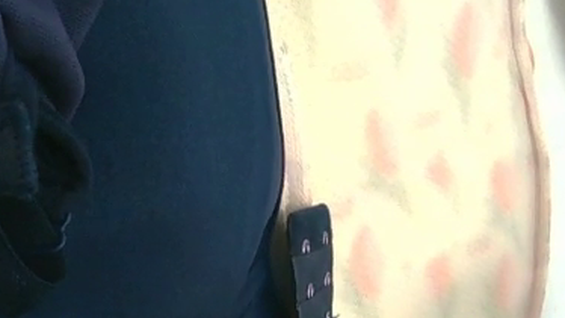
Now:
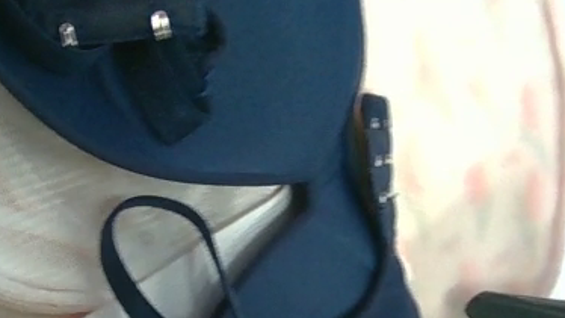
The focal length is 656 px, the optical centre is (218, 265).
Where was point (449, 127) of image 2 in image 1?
[409, 223]
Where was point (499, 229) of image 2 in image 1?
out of view
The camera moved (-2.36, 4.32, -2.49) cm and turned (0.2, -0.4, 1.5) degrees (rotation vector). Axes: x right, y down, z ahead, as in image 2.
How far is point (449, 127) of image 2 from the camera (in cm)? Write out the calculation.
In image 1: (409, 223)
Lens distortion: small
Corrected for the turn = (409, 223) rotated by (-0.2, 0.4, -1.5) degrees = (413, 220)
Shift in y = 220 − 127 = 93 px
Pixels from centre = 220 − 265 = -45 px
Depth = (focal length × move down − pixels from centre × move ahead) / shift = (656 × 4.32 − (-45) × (-2.49)) / 93 = (2833.92 − 112.05) / 93 = 2721.87 / 93 = 29.3 cm
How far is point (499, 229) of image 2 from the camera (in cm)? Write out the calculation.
In image 1: out of view, so can't triangulate
Estimated depth ≈ 34.1 cm
